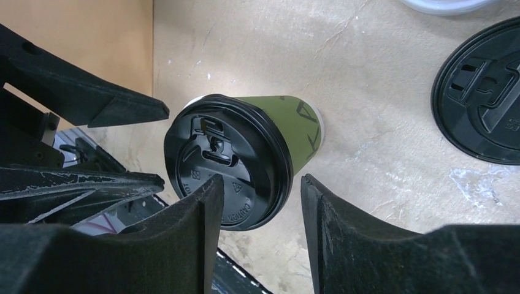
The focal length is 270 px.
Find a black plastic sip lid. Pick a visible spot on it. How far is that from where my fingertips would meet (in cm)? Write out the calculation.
Where the fingertips would meet: at (261, 178), depth ≈ 15.0 cm
Black plastic sip lid: at (224, 140), depth ≈ 15.0 cm
Forward = object depth − fingertip depth = 15.0 − 15.0 = 0.0 cm
Right of the fingertips ≈ -2.1 cm
Down from the fingertips ≈ -2.1 cm
Distance = √(forward² + right² + down²) = √(0.0² + (-2.1)² + (-2.1)²) = 3.0 cm
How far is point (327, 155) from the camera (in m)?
0.250
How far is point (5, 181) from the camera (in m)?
0.120
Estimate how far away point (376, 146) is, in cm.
22.2
